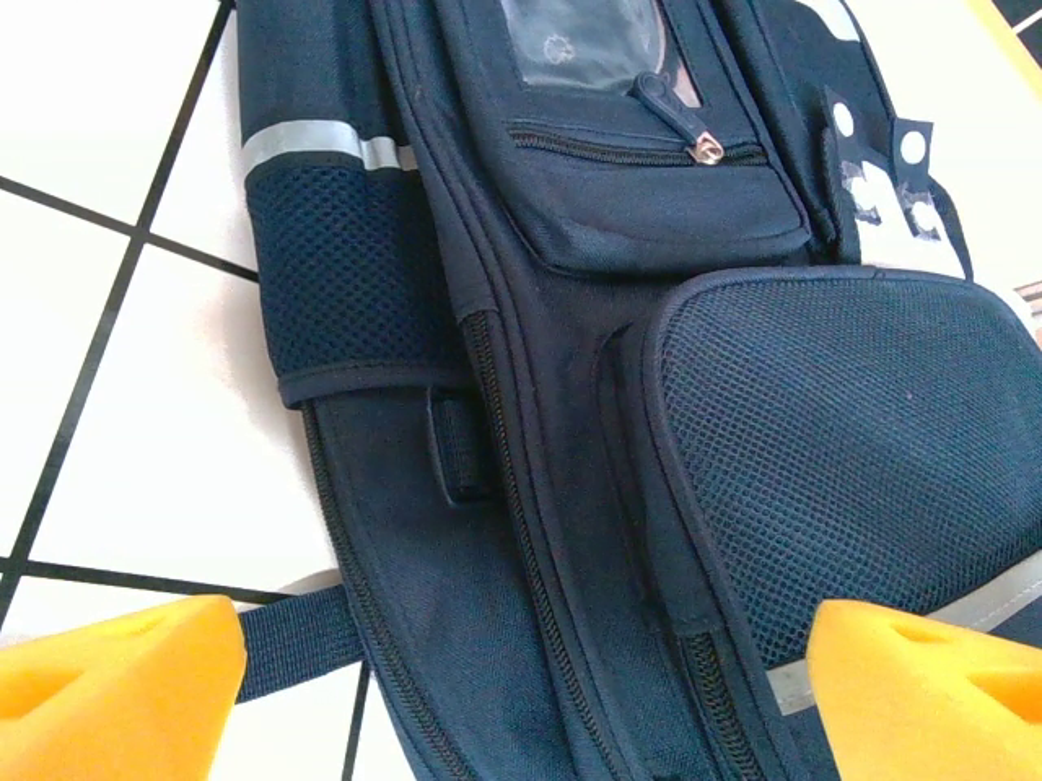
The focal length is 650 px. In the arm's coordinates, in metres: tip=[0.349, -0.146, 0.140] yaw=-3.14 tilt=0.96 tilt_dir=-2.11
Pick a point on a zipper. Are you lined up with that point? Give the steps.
Zipper: at (396, 674)
Spot straight below the gripper: (271, 615)
Error right in the image ~ 0.026 m
Error up in the image ~ -0.014 m
Image right, in the arm's axes = (cos(yaw), sin(yaw)) = (cos(-3.14), sin(-3.14)) = (-1.000, -0.002)
Image up, in the arm's axes = (-sin(yaw), cos(yaw)) = (0.002, -1.000)
Move = error right * image right + error up * image up = 0.026 * (-1.000, -0.002) + (-0.014) * (0.002, -1.000) = (-0.026, 0.014) m
New position = tip + move = (0.349, -0.146) + (-0.026, 0.014) = (0.323, -0.132) m
Length of the move = sqrt((-0.026)**2 + 0.014**2) = 0.030 m
Lined up (within 0.02 m)? 0.030 >= 0.02, so no
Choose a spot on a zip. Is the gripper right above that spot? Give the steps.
Zip: at (700, 654)
Spot straight below the gripper: (271, 615)
Error right in the image ~ 0.062 m
Error up in the image ~ -0.006 m
Image right, in the arm's axes = (cos(yaw), sin(yaw)) = (cos(-3.14), sin(-3.14)) = (-1.000, -0.002)
Image up, in the arm's axes = (-sin(yaw), cos(yaw)) = (0.002, -1.000)
Move = error right * image right + error up * image up = 0.062 * (-1.000, -0.002) + (-0.006) * (0.002, -1.000) = (-0.062, 0.006) m
New position = tip + move = (0.349, -0.146) + (-0.062, 0.006) = (0.287, -0.140) m
Length of the move = sqrt((-0.062)**2 + 0.006**2) = 0.062 m
Lined up (within 0.02 m)? 0.062 >= 0.02, so no
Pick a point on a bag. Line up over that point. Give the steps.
Bag: at (627, 373)
Spot straight below the gripper: (271, 615)
Error right in the image ~ 0.047 m
Error up in the image ~ 0.057 m
Image right, in the arm's axes = (cos(yaw), sin(yaw)) = (cos(-3.14), sin(-3.14)) = (-1.000, -0.002)
Image up, in the arm's axes = (-sin(yaw), cos(yaw)) = (0.002, -1.000)
Move = error right * image right + error up * image up = 0.047 * (-1.000, -0.002) + 0.057 * (0.002, -1.000) = (-0.047, -0.057) m
New position = tip + move = (0.349, -0.146) + (-0.047, -0.057) = (0.302, -0.203) m
Length of the move = sqrt((-0.047)**2 + (-0.057)**2) = 0.074 m
Lined up to begin with (within 0.02 m)? 0.074 >= 0.02, so no
